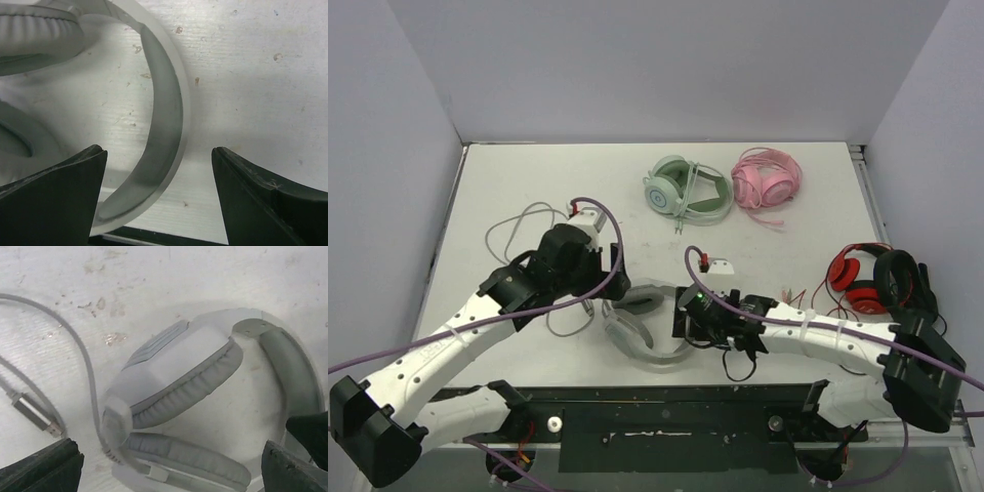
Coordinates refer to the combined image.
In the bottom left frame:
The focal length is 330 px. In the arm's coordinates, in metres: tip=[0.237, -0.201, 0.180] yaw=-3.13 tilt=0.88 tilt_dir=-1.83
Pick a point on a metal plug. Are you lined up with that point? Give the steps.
Metal plug: pixel (36, 413)
Going straight down, the gripper lands at: (137, 428)
Gap right in the picture: about -0.074 m
Gap up in the picture: about 0.006 m
Picture right, in the arm's axes = (cos(yaw), sin(yaw)) = (cos(-3.13), sin(-3.13)) = (-1.000, -0.012)
Picture up, in the arm's axes = (-sin(yaw), cos(yaw)) = (0.012, -1.000)
Move = gap right * picture right + gap up * picture up = -0.074 * (-1.000, -0.012) + 0.006 * (0.012, -1.000) = (0.074, -0.005) m
Goal = tip + move = (0.237, -0.201) + (0.074, -0.005) = (0.311, -0.206) m
Distance to move = sqrt(0.074^2 + (-0.005)^2) = 0.074 m
Lined up (within 0.02 m)? 0.074 >= 0.02, so no
